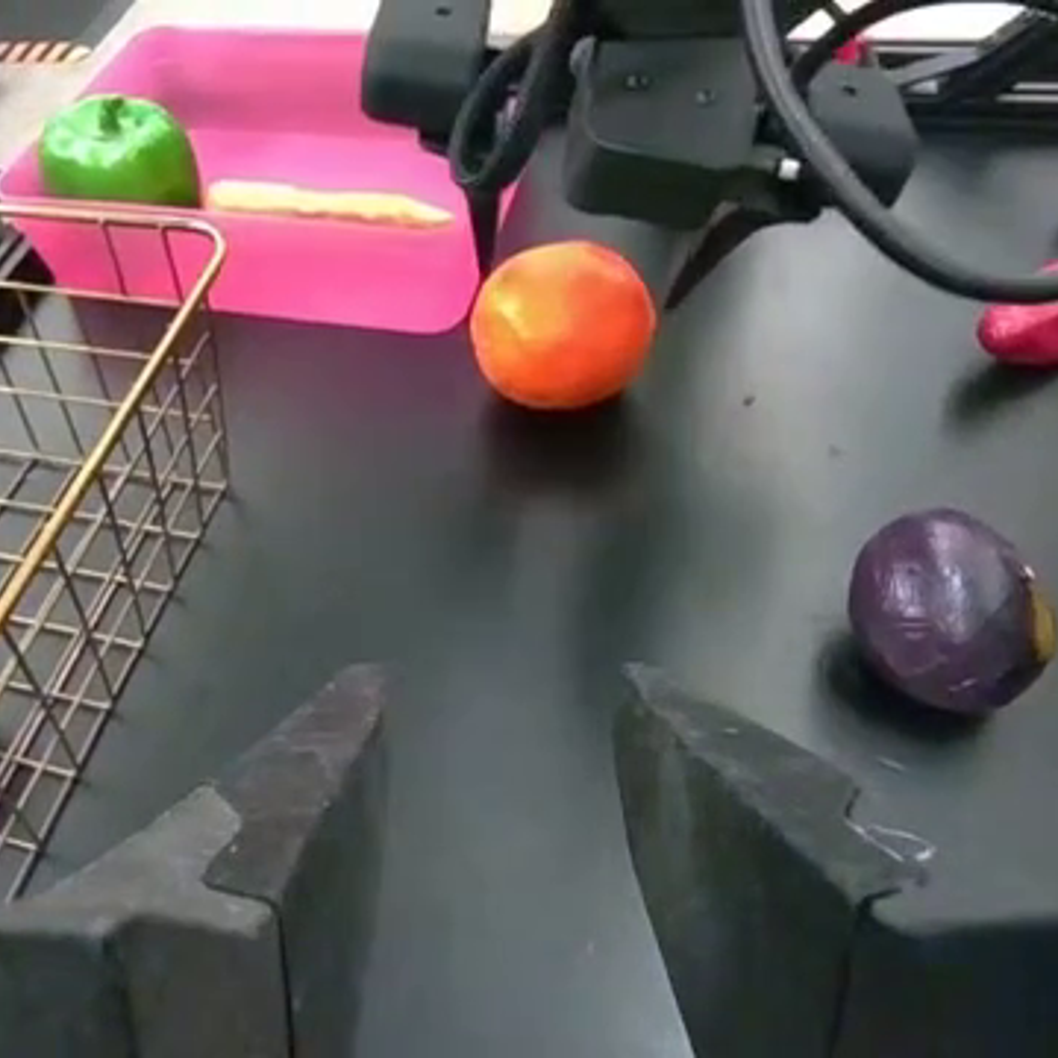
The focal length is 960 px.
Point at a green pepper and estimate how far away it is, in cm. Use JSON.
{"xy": [119, 148], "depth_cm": 48.8}
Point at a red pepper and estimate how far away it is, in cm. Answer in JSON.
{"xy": [1038, 336], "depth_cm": 40.9}
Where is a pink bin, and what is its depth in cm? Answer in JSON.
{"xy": [254, 86], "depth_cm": 59.0}
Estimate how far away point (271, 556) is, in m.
0.407
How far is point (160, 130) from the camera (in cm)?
49.8
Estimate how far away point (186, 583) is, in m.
0.403
